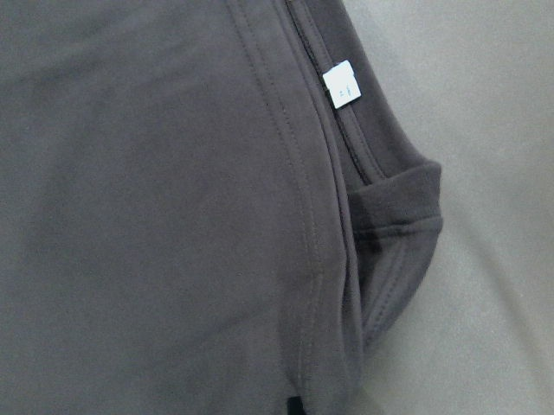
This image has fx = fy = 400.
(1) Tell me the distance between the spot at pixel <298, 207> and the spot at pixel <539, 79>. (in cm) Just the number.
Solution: 12.4
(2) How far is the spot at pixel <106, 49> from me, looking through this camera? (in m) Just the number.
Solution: 0.218
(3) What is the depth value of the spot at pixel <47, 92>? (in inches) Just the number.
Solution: 8.7
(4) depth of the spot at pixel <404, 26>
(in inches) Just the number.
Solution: 7.3
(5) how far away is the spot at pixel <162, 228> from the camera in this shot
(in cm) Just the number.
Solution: 20.3
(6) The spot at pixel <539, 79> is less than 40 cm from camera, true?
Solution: Yes
